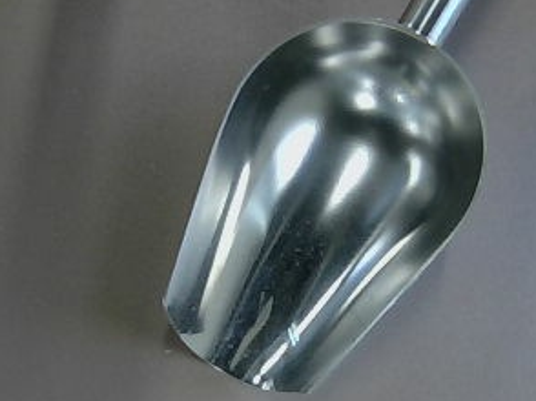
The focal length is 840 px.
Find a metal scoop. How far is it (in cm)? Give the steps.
Pixel: (341, 177)
Opposite edges: (252, 69), (482, 161)
Apparent size = √((482 - 252)² + (161 - 69)²) = 248 px
Physical size ≈ 9.1 cm
Distance from the camera = focal length · physical size / apparent size = 840 · 9.1 / 248 = 30.8 cm
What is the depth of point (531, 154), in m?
0.350
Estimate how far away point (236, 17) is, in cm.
35.3
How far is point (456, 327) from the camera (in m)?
0.349
